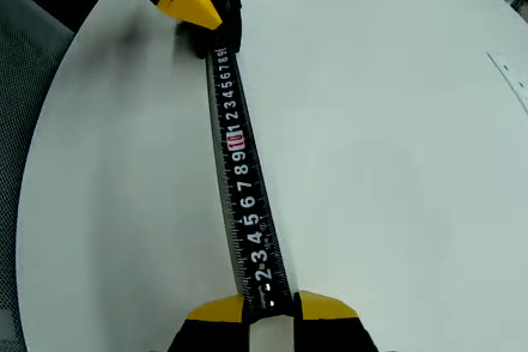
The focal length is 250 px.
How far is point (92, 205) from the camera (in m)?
0.142
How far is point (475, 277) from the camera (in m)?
0.126
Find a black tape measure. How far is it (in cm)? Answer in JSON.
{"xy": [253, 241], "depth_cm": 12.3}
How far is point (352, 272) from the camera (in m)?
0.131
